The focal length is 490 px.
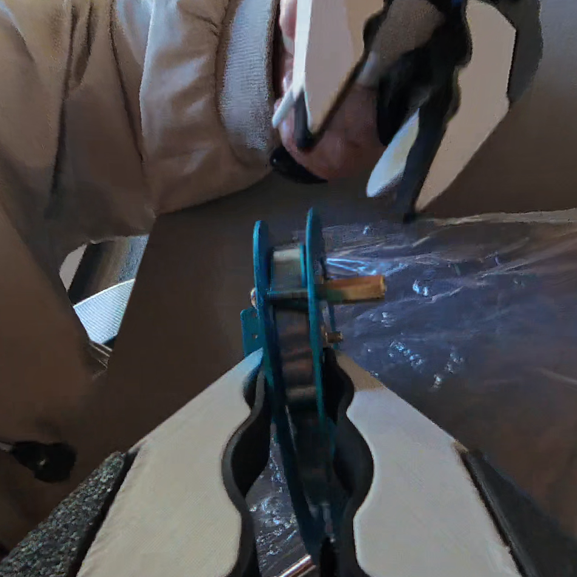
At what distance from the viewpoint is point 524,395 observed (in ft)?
0.64

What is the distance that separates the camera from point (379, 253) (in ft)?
0.95

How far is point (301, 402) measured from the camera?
11.9 cm

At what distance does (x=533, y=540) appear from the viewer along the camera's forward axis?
0.221ft

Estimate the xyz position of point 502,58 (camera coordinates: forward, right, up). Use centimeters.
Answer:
(19.1, 7.5, 7.4)

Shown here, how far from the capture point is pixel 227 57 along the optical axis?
0.36 meters

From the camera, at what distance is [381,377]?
0.764 feet

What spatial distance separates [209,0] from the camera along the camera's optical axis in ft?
1.18

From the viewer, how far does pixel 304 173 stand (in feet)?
1.01

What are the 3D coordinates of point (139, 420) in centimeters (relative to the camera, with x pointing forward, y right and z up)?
(29.1, -9.1, -8.5)

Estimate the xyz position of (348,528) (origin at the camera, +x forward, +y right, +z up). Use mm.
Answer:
(71, 10, -39)

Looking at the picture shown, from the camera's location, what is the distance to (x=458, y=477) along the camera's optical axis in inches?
3.19
